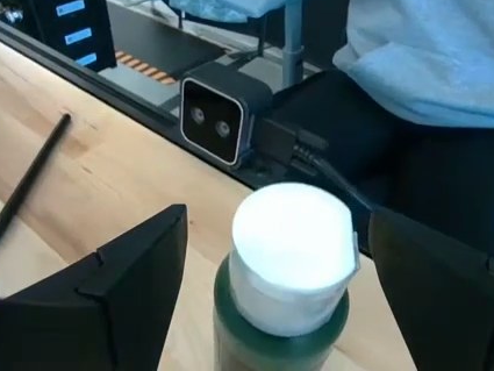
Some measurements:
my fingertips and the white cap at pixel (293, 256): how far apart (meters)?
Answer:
0.037 m
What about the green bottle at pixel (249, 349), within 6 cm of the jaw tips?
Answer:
yes
